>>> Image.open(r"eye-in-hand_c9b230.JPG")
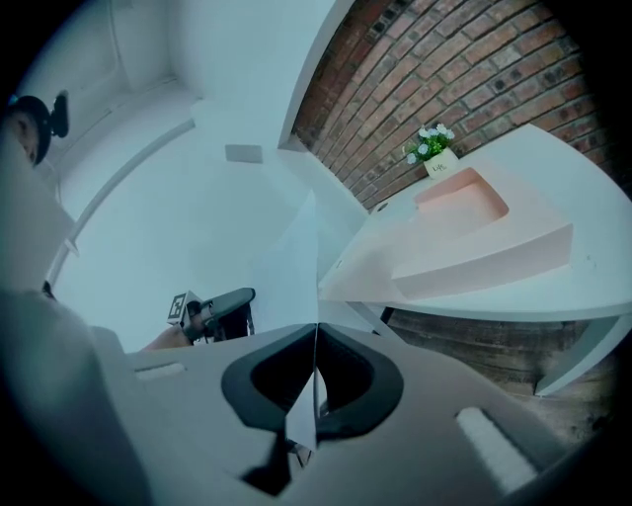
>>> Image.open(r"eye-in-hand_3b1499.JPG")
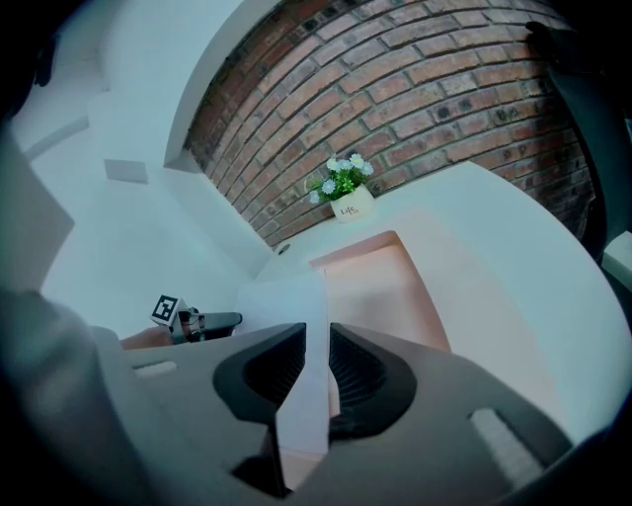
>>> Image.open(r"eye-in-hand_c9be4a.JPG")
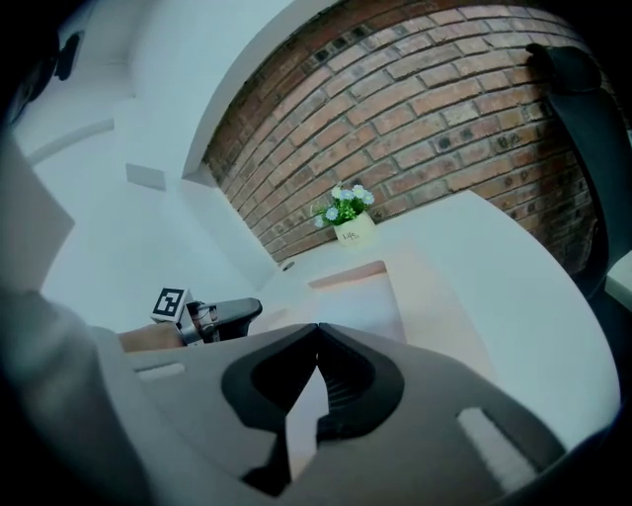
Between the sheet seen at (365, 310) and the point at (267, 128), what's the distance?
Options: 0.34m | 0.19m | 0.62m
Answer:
0.62m
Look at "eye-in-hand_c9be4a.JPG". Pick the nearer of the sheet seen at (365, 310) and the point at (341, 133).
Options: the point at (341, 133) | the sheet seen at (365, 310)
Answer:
the sheet seen at (365, 310)
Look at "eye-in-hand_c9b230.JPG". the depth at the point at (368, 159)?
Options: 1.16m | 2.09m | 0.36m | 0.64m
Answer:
0.64m
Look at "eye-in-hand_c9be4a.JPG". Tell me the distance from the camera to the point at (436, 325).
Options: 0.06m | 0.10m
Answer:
0.10m
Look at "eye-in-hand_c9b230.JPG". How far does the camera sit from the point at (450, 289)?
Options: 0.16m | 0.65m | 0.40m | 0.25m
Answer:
0.16m
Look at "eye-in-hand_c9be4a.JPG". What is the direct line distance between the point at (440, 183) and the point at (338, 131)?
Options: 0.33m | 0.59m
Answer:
0.33m
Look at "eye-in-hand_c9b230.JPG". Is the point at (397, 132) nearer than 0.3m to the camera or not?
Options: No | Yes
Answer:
No
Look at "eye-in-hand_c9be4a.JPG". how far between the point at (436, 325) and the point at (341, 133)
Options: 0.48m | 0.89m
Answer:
0.48m
